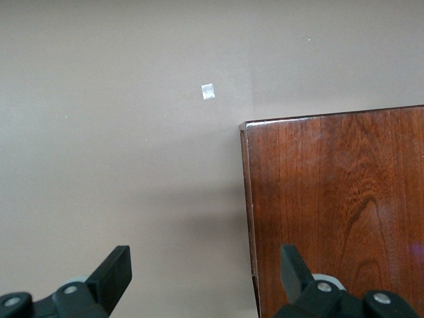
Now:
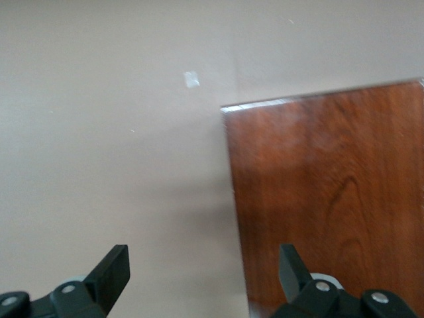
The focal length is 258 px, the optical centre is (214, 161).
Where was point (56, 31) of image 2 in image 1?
[77, 38]
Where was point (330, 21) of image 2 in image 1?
[347, 41]
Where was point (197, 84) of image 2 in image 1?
[213, 96]
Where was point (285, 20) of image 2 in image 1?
[303, 38]
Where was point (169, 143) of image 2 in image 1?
[182, 153]
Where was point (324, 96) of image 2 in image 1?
[346, 115]
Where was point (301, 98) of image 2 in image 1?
[323, 116]
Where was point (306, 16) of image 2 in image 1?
[324, 36]
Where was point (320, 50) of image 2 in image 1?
[337, 68]
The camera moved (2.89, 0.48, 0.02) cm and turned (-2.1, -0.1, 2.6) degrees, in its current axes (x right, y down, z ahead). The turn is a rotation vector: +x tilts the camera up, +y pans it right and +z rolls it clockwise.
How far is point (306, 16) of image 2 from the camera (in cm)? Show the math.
Same point in image 1: (324, 36)
Lens distortion: small
Without the rotation = (324, 36) rotated by (2.1, 0.1, -2.6) degrees = (321, 19)
Shift in x = 321 - 306 = 15 px
Pixels from centre = 321 - 214 = 107 px
Depth = (focal length · move right - pixels from centre · move ahead) / shift = (258 · 2.89 - 107 · 0.02) / 15 = (745.62 - 2.14) / 15 = 743.48 / 15 = 49.6 cm
